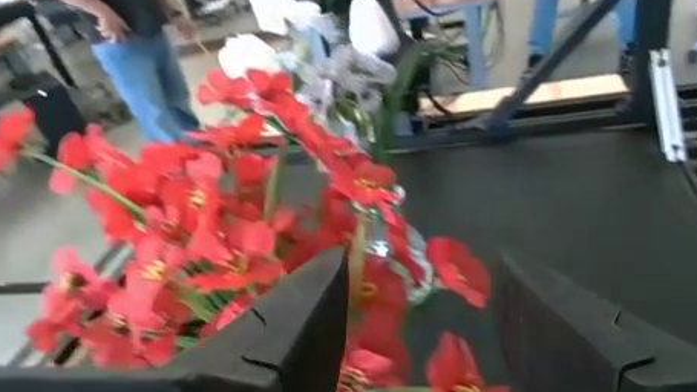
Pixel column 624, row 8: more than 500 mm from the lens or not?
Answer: yes
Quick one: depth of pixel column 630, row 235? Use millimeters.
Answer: 544
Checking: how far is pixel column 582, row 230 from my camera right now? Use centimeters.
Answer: 57.0
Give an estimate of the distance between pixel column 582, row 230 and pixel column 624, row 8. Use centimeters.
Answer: 32.2
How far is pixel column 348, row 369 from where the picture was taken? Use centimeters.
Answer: 16.5
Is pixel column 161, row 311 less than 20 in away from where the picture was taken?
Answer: yes
